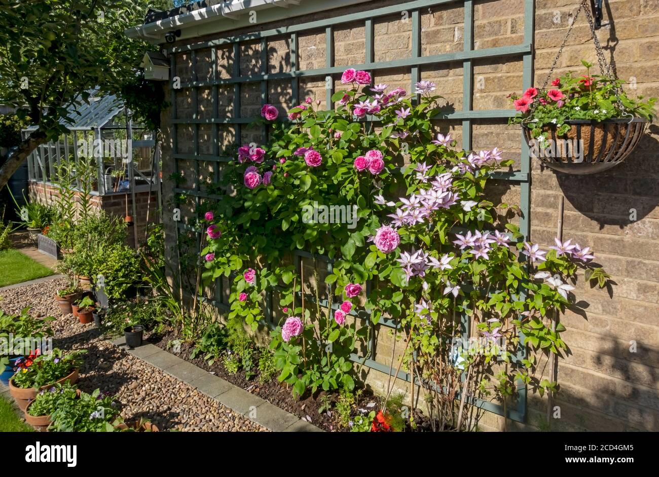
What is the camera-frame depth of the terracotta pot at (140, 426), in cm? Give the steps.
Opposite edges: (115, 426), (158, 427)
True size across the view ≈ 31.3 cm
Size in the image = √((158 - 115)² + (427 - 426)²) = 43 px
Focal length ≈ 510 px
Depth = focal length · true size / size in the image = 510 · 31.3 / 43 = 371.2 cm
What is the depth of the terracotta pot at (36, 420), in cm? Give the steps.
Opposite edges: (23, 410), (48, 426)
True size across the view ≈ 22.6 cm
Size in the image = √((48 - 23)² + (426 - 410)²) = 30 px
Depth = focal length · true size / size in the image = 510 · 22.6 / 30 = 384.2 cm
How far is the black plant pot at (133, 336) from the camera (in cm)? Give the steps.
Opposite edges: (134, 325), (133, 348)
True size across the view ≈ 25.7 cm
Size in the image = √((134 - 133)² + (348 - 325)²) = 23 px
Depth = focal length · true size / size in the image = 510 · 25.7 / 23 = 569.9 cm
